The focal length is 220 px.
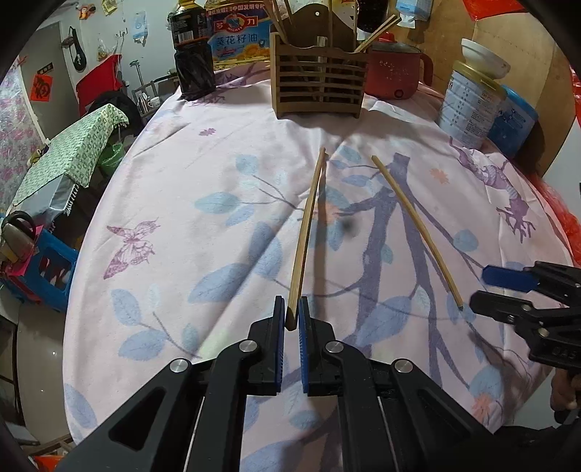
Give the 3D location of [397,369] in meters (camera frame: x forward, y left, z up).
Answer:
(0.063, -0.036, -0.042)

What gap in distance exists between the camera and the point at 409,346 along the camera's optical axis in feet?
0.466

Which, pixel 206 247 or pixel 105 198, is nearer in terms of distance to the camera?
pixel 206 247

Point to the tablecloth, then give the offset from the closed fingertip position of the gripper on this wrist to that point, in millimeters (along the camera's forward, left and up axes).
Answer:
(203, 174), offset (100, 101, 118)

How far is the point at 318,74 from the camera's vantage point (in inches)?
9.87

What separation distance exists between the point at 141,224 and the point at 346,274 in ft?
0.669

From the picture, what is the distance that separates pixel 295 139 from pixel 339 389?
0.281 meters

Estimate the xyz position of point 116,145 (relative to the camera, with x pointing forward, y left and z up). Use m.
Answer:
(1.219, 1.396, 0.808)

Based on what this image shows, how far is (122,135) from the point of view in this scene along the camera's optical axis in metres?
1.676

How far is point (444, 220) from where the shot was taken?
0.210 meters

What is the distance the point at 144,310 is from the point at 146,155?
0.742 ft

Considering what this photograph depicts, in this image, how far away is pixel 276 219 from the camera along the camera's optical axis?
0.199 meters

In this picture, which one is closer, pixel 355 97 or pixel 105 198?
pixel 105 198

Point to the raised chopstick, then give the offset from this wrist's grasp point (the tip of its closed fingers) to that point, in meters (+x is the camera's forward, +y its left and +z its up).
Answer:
[305, 232], offset (0.044, -0.011, 0.046)

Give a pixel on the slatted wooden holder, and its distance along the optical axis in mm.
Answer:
(319, 85), 267 mm

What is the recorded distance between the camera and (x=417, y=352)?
5.48 inches

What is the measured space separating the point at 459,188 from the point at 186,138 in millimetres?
403

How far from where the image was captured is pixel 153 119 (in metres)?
0.315

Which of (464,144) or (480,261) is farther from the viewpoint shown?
(464,144)

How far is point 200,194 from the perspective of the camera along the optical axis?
0.700 ft
